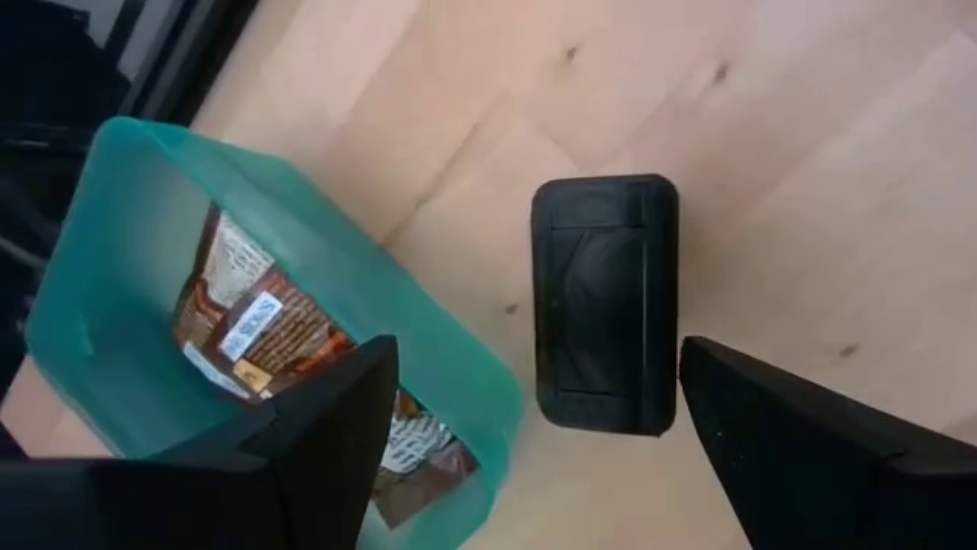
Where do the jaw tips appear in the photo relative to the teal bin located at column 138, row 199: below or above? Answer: below
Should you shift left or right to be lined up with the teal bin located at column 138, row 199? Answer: left
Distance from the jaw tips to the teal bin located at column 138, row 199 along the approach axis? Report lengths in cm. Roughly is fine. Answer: 9 centimeters
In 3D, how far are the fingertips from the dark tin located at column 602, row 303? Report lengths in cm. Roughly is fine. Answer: 2 centimeters
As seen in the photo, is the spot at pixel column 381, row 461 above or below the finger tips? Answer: below
